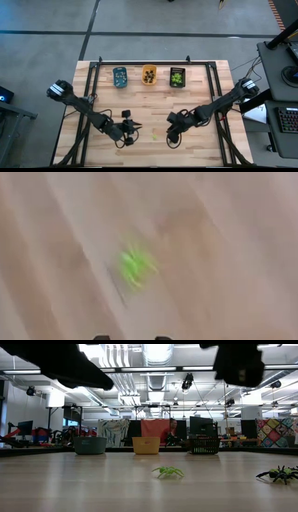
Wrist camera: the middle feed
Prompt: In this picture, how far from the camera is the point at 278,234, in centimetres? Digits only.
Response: 22.1

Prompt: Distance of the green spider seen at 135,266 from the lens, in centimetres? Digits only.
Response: 24.8

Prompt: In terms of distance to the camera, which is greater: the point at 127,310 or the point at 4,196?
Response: point at 4,196

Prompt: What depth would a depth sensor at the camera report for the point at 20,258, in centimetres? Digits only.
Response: 28.5

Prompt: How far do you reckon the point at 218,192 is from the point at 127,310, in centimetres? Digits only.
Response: 9.7

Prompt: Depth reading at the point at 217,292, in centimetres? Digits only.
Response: 22.6

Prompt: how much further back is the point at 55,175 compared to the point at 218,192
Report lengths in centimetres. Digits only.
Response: 4.9

